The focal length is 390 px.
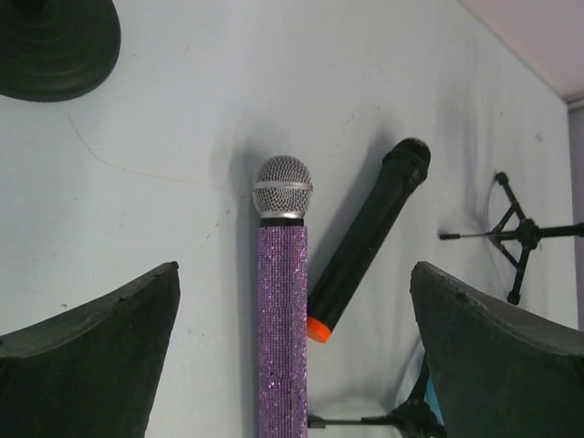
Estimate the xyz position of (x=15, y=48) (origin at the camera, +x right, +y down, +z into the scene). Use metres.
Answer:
(-0.167, -0.103, 0.238)

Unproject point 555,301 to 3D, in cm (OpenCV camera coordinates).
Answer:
(46.4, 14.5, 67.7)

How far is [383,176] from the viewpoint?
406mm

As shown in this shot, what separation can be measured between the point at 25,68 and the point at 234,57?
0.160 meters

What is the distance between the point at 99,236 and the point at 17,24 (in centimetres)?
13.7

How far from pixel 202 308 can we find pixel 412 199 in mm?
288

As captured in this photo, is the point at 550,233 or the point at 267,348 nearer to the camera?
the point at 267,348

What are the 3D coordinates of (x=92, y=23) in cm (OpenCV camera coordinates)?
(-13.4, -13.2, 26.5)

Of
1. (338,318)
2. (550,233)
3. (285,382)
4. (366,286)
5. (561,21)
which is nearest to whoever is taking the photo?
(285,382)

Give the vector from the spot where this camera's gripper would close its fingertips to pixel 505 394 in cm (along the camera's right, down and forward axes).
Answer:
(4.3, 1.7, -7.0)

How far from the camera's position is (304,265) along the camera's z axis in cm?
31.6

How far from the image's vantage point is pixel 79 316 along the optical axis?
0.300ft

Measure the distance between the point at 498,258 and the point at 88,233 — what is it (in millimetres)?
546

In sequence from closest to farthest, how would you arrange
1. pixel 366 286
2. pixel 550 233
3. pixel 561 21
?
pixel 366 286 → pixel 550 233 → pixel 561 21

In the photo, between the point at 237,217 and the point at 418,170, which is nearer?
the point at 237,217

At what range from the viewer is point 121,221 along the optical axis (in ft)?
0.899

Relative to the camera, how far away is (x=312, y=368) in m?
0.355

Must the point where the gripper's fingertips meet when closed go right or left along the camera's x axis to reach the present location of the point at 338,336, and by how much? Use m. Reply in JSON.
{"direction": "right", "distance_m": 0.044}

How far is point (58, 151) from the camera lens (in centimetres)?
25.6

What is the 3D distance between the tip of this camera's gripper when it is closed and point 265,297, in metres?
0.165

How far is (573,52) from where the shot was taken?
71.5cm

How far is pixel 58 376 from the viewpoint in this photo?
74 mm

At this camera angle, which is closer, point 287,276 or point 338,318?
point 287,276

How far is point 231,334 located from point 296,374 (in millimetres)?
60

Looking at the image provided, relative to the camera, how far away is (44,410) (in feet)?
0.228

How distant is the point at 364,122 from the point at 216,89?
179 mm

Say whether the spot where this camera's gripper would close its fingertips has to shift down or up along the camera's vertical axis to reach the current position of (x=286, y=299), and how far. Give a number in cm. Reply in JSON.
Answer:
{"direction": "down", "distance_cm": 4.4}
